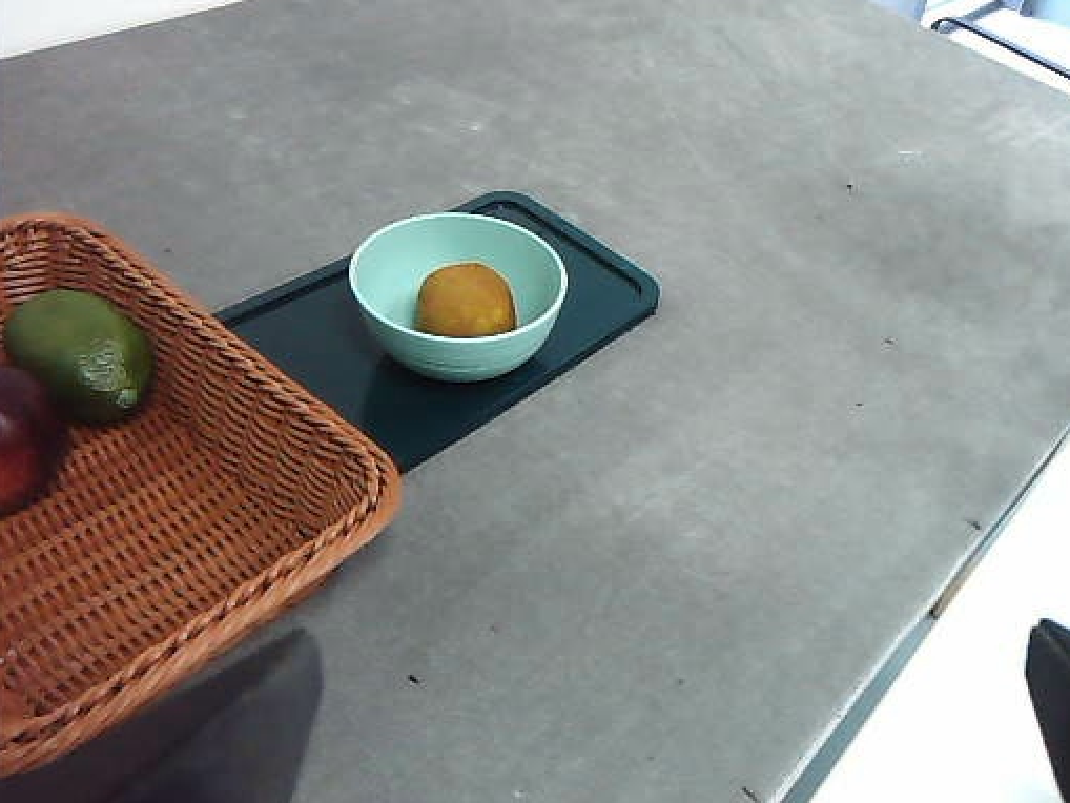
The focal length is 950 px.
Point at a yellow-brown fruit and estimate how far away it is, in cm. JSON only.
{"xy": [467, 299], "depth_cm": 54.3}
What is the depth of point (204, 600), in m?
0.432
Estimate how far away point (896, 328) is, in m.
0.669
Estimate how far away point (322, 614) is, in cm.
44.5
